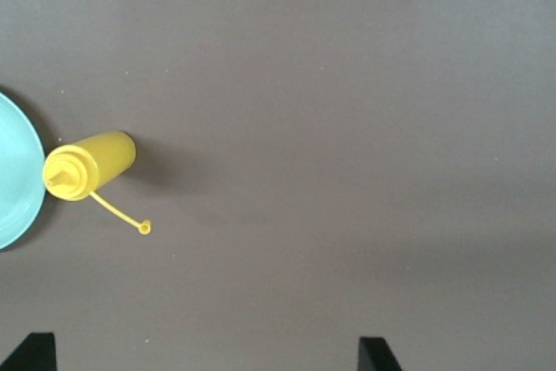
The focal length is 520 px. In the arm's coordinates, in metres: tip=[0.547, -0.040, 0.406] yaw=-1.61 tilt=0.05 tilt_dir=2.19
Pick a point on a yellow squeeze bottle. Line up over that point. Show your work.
Yellow squeeze bottle: pixel (77, 168)
Going straight down, the gripper lands at: (245, 161)
Offset right in the picture ≈ -0.134 m
Offset up in the picture ≈ 0.018 m
Picture right, in the arm's axes = (cos(yaw), sin(yaw)) = (cos(-1.61), sin(-1.61)) = (-0.039, -0.999)
Picture up, in the arm's axes = (-sin(yaw), cos(yaw)) = (0.999, -0.039)
Move = offset right × picture right + offset up × picture up = -0.134 × (-0.039, -0.999) + 0.018 × (0.999, -0.039) = (0.023, 0.133) m
New position = tip + move = (0.547, -0.040) + (0.023, 0.133) = (0.570, 0.093) m
Length of the move = √(0.023² + 0.133²) = 0.135 m
Lined up already (within 0.02 m)? 0.135 ≥ 0.02, so no
